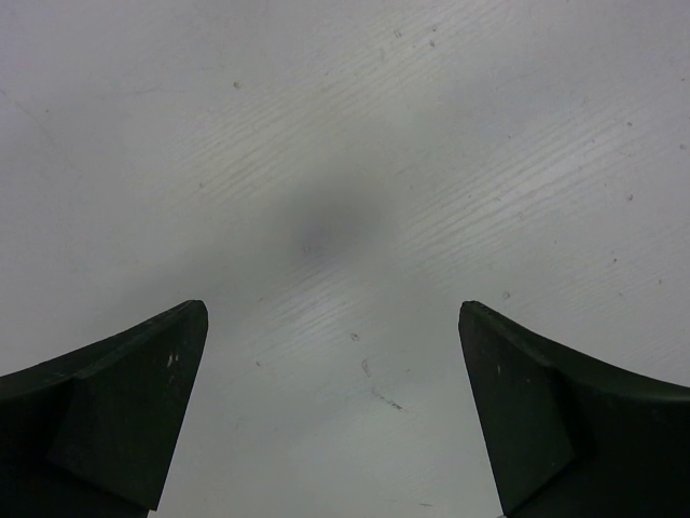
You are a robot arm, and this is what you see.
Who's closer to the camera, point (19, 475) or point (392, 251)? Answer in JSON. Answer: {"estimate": "point (19, 475)"}
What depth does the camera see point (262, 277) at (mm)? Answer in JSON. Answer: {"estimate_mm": 242}
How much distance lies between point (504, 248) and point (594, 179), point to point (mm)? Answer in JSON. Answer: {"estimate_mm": 60}
